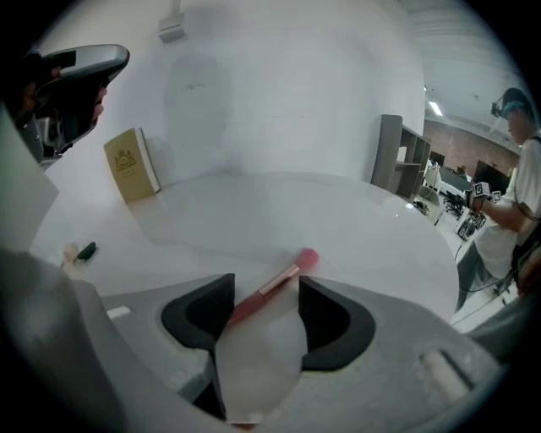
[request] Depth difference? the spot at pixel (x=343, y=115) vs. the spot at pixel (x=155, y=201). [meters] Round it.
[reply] Looks like 0.16 m.
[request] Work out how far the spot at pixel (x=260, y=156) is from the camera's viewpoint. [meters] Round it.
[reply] I'd estimate 0.46 m.
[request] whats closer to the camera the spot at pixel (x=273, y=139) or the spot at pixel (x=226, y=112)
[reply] The nearer one is the spot at pixel (x=226, y=112).
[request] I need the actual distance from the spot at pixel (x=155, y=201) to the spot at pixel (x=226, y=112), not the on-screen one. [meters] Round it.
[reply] I'd say 0.36 m.
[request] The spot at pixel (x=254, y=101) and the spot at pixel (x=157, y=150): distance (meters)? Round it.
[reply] The distance is about 0.37 m.
